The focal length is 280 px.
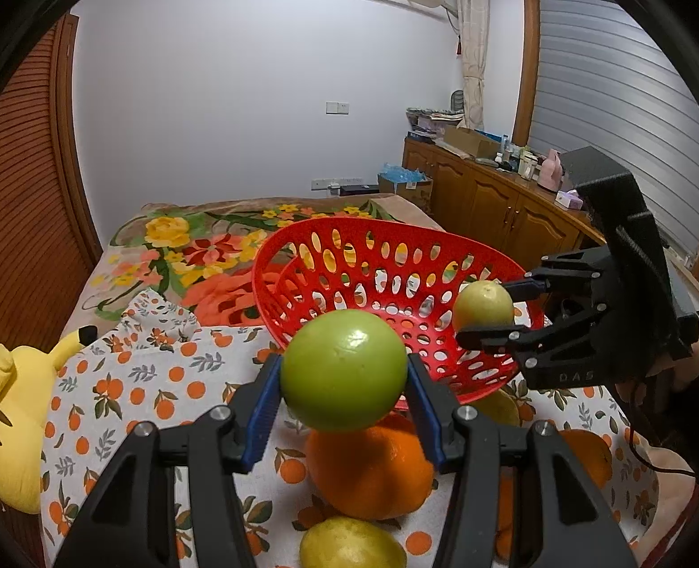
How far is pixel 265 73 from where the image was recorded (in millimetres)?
1359

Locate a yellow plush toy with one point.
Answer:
[13, 415]

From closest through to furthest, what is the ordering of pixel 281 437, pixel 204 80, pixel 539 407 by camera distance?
1. pixel 281 437
2. pixel 539 407
3. pixel 204 80

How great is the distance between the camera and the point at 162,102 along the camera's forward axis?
3.913 ft

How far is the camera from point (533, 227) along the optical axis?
3.707 ft

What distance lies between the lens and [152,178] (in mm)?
1488

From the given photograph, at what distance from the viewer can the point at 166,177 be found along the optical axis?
1541 mm

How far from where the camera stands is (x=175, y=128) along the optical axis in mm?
1357

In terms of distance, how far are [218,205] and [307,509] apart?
1246mm

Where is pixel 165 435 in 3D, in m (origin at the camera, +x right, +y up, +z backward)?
(-0.057, -0.047, -0.061)

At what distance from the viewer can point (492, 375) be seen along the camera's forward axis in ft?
0.57

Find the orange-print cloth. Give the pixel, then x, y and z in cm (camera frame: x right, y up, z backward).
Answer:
(138, 384), at (-22.0, -10.4, -20.8)

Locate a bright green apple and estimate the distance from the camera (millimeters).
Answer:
(344, 369), 89 millimeters

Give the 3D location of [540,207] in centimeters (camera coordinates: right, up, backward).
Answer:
(93.4, 37.7, -106.2)

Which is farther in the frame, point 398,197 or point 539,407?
point 398,197

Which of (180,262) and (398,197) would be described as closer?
(180,262)

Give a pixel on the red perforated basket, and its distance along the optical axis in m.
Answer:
(392, 242), 0.324 m

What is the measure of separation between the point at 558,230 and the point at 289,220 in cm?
123.5

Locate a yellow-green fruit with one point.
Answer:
[350, 545]

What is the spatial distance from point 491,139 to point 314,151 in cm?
124.8

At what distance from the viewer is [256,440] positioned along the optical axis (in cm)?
6.9

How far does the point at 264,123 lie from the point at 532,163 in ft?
5.73
